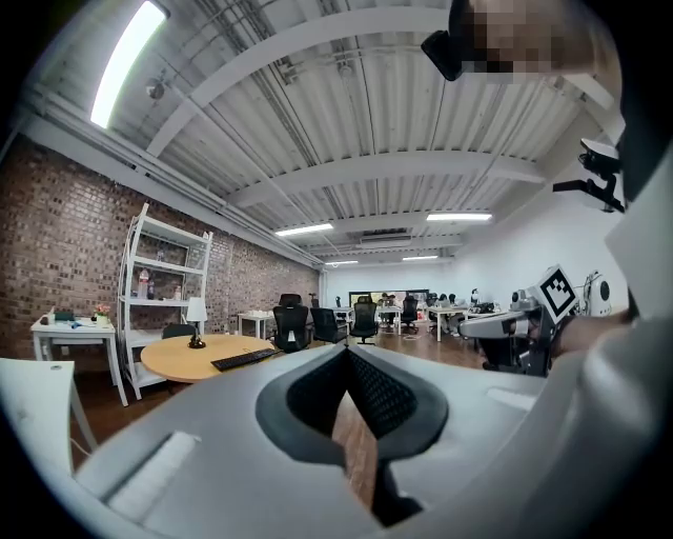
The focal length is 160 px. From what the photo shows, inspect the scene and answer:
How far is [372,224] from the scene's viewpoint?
3.486 meters

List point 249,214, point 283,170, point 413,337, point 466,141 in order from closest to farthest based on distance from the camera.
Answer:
1. point 466,141
2. point 283,170
3. point 249,214
4. point 413,337

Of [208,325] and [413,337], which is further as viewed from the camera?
[413,337]

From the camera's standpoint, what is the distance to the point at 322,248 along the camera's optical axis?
211.64 inches

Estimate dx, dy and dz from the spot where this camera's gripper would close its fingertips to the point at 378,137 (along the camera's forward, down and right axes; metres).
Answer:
(1.452, -1.610, 0.459)

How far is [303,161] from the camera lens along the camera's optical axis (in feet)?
6.457

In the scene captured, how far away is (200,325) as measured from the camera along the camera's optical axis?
1603 millimetres

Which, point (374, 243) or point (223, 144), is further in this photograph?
point (374, 243)

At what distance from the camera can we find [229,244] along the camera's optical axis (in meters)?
2.812

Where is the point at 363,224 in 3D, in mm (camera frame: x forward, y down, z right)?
(3548, -967, 557)

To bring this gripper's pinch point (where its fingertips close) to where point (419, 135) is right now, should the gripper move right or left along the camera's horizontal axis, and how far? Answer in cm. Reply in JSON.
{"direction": "right", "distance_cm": 94.7}

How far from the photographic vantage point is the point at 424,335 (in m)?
3.911

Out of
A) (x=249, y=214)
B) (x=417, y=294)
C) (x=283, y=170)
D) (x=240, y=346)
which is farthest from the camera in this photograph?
(x=417, y=294)

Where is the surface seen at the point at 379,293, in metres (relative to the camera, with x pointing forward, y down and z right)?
(5.500, 0.950, 1.426)

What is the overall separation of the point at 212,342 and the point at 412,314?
4899 millimetres

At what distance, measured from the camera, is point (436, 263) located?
5.118 meters

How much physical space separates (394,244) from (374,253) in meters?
1.095

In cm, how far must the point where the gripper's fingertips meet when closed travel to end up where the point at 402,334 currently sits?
492.1

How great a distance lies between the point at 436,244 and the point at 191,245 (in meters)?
6.052

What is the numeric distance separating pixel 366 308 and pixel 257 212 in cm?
329.3

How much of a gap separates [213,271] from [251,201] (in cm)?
143.0

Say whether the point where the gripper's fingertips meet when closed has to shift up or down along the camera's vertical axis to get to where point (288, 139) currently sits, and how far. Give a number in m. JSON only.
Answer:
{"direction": "up", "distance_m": 1.613}

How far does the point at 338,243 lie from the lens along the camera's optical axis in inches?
200.96

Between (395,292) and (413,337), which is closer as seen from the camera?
(413,337)

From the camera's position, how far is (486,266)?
3342mm

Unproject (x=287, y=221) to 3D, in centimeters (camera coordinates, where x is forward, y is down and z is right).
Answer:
(381.0, -114.1, -130.4)

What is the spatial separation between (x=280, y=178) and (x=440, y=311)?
4.246 meters
